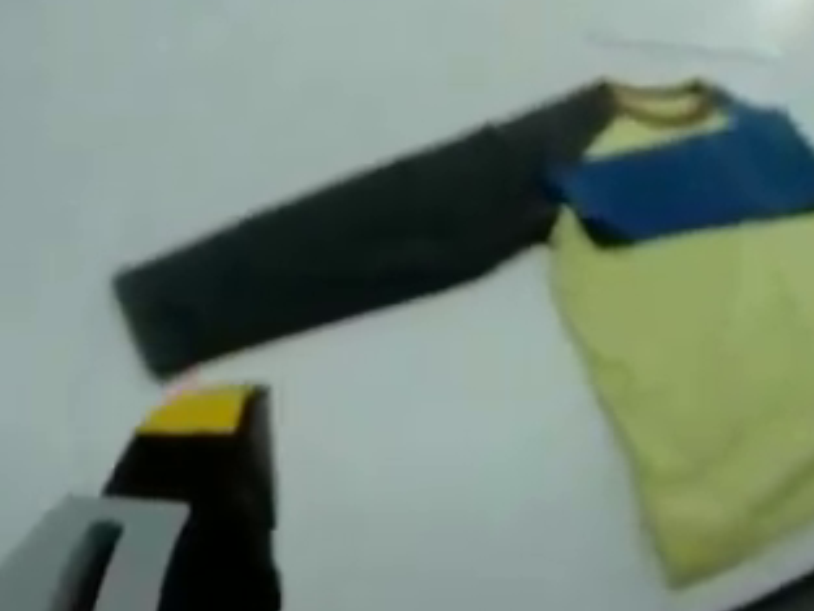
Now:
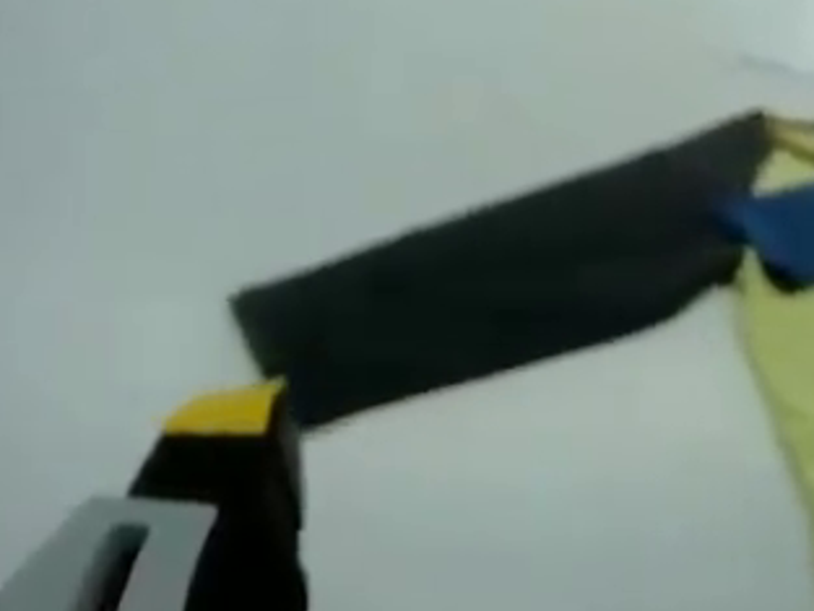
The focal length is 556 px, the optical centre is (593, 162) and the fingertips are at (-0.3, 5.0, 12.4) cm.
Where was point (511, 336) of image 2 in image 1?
[336, 295]
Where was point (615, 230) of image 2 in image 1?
[438, 199]
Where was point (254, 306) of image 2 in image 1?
[131, 282]
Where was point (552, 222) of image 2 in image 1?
[381, 196]
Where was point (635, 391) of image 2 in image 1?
[453, 346]
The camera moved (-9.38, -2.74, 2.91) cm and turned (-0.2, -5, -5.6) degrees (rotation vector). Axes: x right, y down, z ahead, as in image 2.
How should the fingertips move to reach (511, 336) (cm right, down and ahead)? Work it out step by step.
Match in image 1: (336, 295)
Lens distortion: too large to triangulate
Depth by eye ≈ 28.8 cm
Right of the camera ≈ -4.5 cm
Down from the camera ≈ 9.5 cm
Offset = (right, down, depth) - fingertips = (-4.5, 9.5, 28.8) - (-0.3, 5.0, 12.4) = (-4.2, 4.5, 16.4) cm
Would the fingertips close on that exact spot? no
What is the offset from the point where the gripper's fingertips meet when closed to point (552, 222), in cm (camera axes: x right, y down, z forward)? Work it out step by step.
Match in image 1: (381, 196)
Lens distortion: too large to triangulate
Depth by eye ≈ 35.7 cm
Right of the camera = (x - centre x) * depth / focal length = (552 - 593) * 35.7 / 556 = -2.6 cm
Down from the camera = (y - centre y) * depth / focal length = (222 - 162) * 35.7 / 556 = 3.9 cm
Offset = (right, down, depth) - fingertips = (-2.6, 3.9, 35.7) - (-0.3, 5.0, 12.4) = (-2.3, -1.1, 23.3) cm
Would the fingertips close on that exact spot? no
